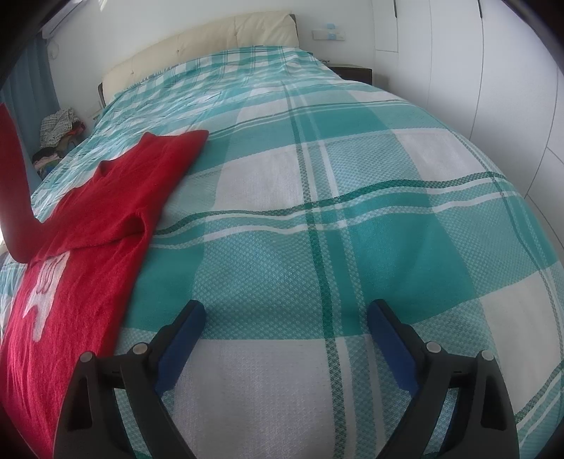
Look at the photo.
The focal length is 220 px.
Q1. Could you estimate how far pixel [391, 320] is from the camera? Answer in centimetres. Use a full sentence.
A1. Looking through the camera, pixel [391, 320] is about 8.2 centimetres away.

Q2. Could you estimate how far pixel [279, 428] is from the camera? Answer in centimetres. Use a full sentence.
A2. Looking through the camera, pixel [279, 428] is about 6.9 centimetres away.

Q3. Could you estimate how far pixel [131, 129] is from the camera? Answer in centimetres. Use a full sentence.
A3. Looking through the camera, pixel [131, 129] is about 52.3 centimetres away.

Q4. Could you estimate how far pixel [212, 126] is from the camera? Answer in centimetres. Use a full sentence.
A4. Looking through the camera, pixel [212, 126] is about 28.2 centimetres away.

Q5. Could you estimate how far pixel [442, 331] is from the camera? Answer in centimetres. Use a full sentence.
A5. Looking through the camera, pixel [442, 331] is about 8.2 centimetres away.

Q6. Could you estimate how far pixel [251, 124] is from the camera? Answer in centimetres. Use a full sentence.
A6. Looking through the camera, pixel [251, 124] is about 25.0 centimetres away.

